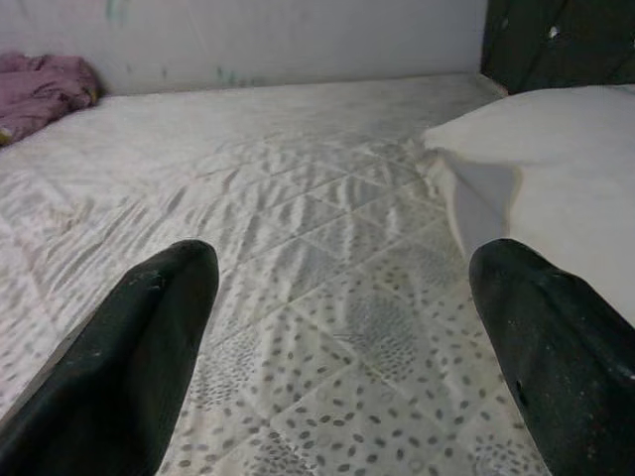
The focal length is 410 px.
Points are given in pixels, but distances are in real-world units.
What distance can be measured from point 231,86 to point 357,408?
123.7 centimetres

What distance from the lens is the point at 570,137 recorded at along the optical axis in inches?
13.53

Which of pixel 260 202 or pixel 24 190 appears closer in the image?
pixel 260 202

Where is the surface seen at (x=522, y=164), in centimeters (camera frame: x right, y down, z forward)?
(18.3, -6.7, 36.2)

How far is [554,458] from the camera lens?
70mm

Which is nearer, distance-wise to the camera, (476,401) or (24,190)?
(476,401)

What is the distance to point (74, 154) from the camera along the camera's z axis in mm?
880

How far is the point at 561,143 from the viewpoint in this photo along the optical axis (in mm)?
347

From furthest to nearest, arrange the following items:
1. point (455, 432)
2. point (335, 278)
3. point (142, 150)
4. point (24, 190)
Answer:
point (142, 150) > point (24, 190) > point (335, 278) > point (455, 432)

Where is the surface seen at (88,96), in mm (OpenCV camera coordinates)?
(-703, -431, 1224)

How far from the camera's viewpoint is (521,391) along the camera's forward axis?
0.266 feet

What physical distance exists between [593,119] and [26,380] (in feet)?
1.833

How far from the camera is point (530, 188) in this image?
336mm

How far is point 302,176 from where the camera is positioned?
693mm

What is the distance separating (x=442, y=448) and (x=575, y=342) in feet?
0.878

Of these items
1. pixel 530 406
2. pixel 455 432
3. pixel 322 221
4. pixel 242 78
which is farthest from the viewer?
pixel 242 78

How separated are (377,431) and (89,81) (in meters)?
1.402

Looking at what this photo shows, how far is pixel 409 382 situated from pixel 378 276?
0.468ft

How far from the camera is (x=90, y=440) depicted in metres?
0.056

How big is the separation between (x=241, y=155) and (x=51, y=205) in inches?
13.32

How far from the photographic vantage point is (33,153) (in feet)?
2.991

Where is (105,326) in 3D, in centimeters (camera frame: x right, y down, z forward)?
(-3.3, 1.4, 6.2)

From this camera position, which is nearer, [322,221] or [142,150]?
[322,221]
